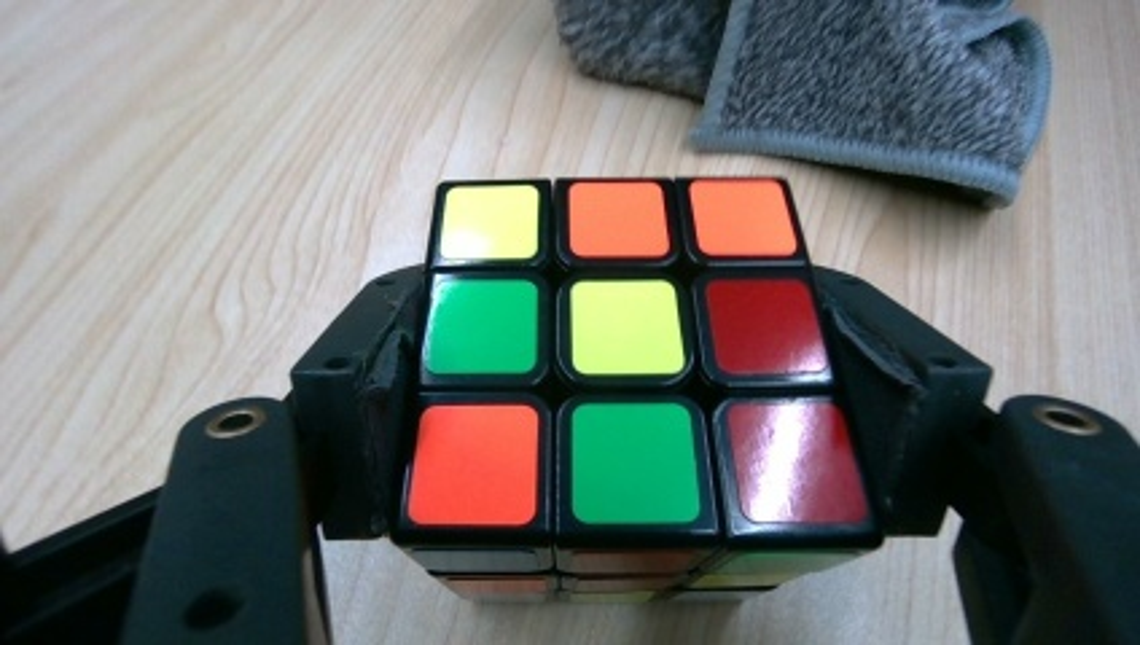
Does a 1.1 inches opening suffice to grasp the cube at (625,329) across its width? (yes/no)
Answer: no
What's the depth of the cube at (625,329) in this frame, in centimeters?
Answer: 8.7 centimeters
